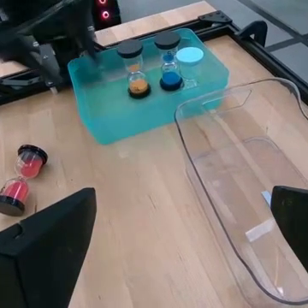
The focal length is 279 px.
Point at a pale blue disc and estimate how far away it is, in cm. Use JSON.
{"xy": [189, 57], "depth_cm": 44.6}
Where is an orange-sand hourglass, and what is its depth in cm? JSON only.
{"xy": [137, 75], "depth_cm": 52.0}
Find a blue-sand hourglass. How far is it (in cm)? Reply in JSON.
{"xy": [170, 70], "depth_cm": 53.7}
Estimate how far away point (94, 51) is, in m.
0.368
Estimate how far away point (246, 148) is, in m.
0.443
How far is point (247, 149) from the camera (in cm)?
44.2
